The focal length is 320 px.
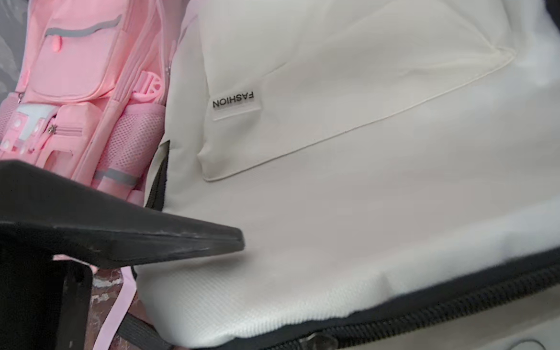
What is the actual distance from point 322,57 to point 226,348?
0.206m

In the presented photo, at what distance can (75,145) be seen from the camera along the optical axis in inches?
15.71

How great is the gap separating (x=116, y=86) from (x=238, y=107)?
19.0 centimetres

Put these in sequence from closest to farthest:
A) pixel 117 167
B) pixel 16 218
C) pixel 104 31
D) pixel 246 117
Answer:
pixel 16 218, pixel 246 117, pixel 117 167, pixel 104 31

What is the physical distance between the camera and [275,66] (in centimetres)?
28.4

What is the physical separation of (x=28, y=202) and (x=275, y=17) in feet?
0.799

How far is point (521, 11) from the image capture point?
0.601 ft

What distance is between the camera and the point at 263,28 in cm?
30.0

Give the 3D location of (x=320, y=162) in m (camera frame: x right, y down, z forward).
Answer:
(0.026, -0.007, 0.205)

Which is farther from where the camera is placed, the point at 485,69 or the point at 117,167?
the point at 117,167

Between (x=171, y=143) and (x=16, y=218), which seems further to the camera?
(x=171, y=143)

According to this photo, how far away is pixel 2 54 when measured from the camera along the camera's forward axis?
2.252 ft

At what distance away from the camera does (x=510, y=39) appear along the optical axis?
0.597 feet

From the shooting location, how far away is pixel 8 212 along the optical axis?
0.104 metres

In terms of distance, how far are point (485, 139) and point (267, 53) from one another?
7.70 inches

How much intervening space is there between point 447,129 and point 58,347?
0.666 feet

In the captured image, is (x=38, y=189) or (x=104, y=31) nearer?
(x=38, y=189)

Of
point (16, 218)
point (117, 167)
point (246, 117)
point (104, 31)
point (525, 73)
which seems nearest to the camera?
point (16, 218)

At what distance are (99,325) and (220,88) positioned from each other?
302 mm

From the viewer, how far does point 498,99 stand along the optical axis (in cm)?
16.8

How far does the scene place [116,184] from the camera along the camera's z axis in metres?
0.350

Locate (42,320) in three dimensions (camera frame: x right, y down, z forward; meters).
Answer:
(-0.093, 0.054, 0.132)

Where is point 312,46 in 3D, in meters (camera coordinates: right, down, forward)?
(0.028, -0.095, 0.272)
